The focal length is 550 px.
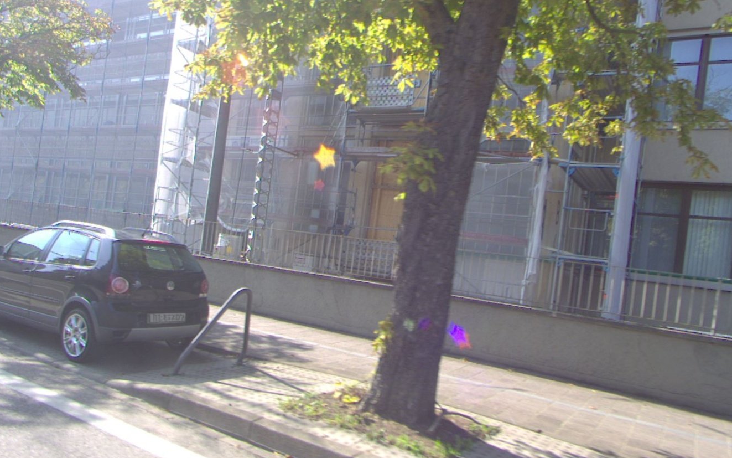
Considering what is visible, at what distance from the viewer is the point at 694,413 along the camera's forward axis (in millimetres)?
6828

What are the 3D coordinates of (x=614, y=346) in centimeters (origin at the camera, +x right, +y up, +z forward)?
(349, -158, 755)

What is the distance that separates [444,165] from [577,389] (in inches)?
174

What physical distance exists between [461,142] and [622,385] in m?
4.81

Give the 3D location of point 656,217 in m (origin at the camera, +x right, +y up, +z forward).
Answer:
(8.51, 0.30, 15.98)

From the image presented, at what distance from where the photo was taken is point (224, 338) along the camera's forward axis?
8251 millimetres

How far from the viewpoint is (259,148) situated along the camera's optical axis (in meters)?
17.5

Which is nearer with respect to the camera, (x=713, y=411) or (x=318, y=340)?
(x=713, y=411)

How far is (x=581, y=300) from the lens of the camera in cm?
1626

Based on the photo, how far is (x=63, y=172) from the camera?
28536 mm

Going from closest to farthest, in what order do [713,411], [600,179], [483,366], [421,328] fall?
1. [421,328]
2. [713,411]
3. [483,366]
4. [600,179]

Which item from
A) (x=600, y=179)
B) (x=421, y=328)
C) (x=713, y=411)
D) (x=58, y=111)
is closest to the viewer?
(x=421, y=328)

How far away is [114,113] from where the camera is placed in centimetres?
2668

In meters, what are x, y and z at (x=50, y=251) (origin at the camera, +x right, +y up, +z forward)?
(-3.93, -0.27, 6.81)

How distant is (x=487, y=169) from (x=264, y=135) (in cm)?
757

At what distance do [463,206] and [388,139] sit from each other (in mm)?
11985

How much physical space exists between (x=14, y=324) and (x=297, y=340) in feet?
13.4

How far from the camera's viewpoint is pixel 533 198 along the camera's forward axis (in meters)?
12.8

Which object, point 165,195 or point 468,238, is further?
point 165,195

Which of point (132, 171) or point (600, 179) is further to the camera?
point (132, 171)

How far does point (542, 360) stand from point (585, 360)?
0.60 metres

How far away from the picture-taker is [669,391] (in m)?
7.16

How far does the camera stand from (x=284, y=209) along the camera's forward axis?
59.9 ft
